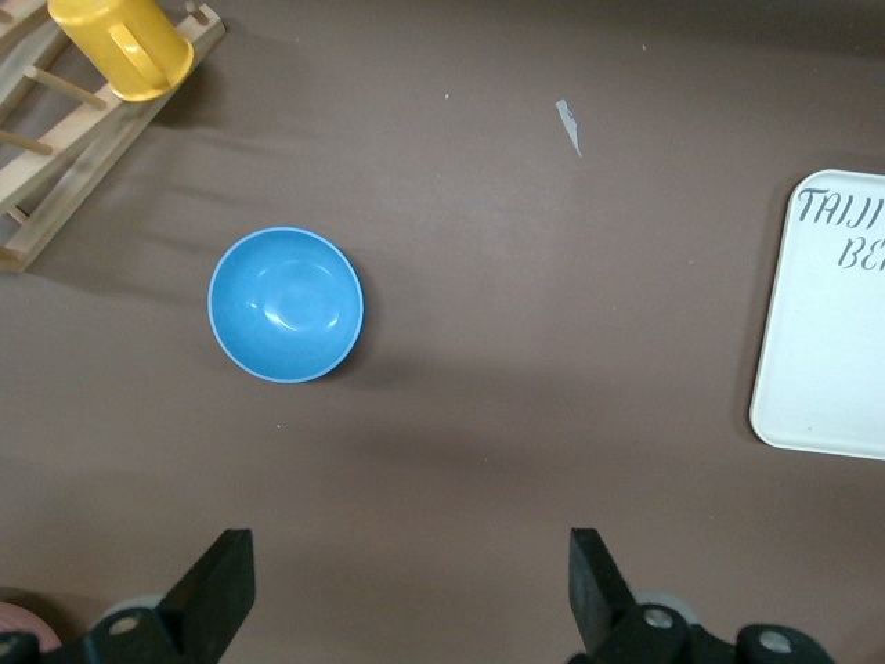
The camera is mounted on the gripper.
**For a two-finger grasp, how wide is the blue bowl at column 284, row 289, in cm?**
I'd put it at 13.5 cm.

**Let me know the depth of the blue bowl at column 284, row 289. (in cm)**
Around 49.6 cm.

